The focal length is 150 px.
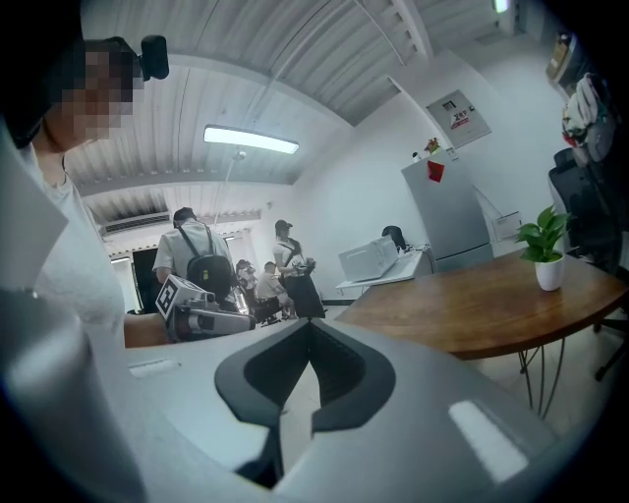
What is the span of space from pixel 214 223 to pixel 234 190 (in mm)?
1159

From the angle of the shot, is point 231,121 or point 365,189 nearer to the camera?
point 231,121

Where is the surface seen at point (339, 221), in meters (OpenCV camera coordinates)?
(0.449, -0.467, 2.475)

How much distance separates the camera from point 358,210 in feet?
7.160

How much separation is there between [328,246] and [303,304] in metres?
1.248

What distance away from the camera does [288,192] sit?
130.84 inches

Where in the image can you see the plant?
[545,250]

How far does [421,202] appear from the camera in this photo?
3.529 feet

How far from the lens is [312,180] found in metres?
2.731

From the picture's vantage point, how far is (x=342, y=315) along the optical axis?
0.685m

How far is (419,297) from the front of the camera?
1.785ft

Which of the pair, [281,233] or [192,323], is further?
[281,233]

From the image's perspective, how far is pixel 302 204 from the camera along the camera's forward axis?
3.064 metres

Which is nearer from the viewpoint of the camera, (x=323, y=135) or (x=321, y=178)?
(x=323, y=135)

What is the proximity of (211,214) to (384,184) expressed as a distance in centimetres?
407.1

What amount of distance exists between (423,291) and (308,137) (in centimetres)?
258.2

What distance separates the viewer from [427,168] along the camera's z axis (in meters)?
0.984

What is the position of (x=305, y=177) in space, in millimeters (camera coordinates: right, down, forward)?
(-163, -1466, 2855)
